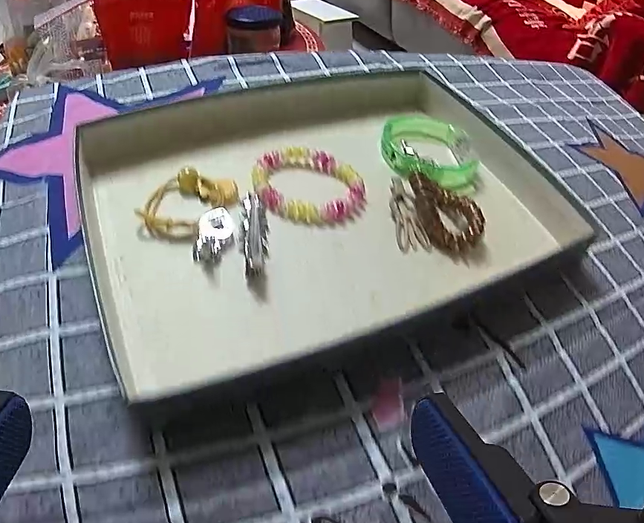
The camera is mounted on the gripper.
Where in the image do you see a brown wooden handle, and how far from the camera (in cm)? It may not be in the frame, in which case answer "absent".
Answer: absent
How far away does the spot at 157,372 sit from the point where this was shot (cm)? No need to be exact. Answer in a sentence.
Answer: It's 20cm away.
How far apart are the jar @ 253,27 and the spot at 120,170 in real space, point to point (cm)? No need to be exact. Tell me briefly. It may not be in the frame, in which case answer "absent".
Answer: About 50cm apart.
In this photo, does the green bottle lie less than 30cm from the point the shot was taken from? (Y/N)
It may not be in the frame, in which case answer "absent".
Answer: absent
